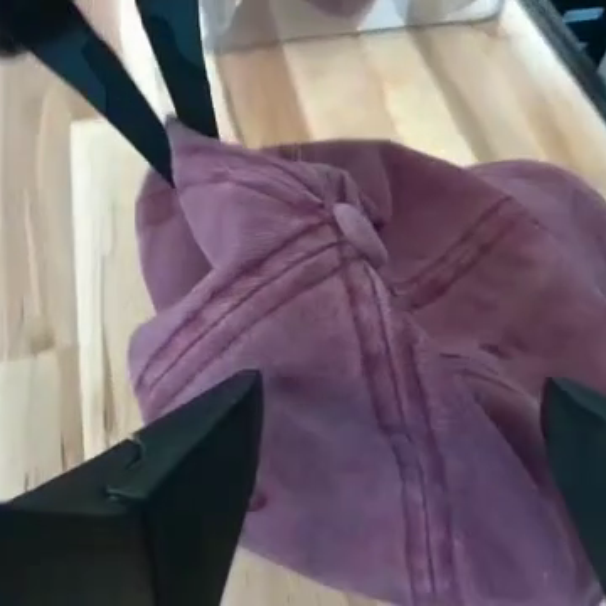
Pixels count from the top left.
[INFO] sideways and up-down TCP shift to the cloth at [409, 507] (meters; use signs: + is right and down): (0.000, 0.030)
[INFO] the cloth at [409, 507] offset from the gripper tips along pointing direction (meters): 0.005
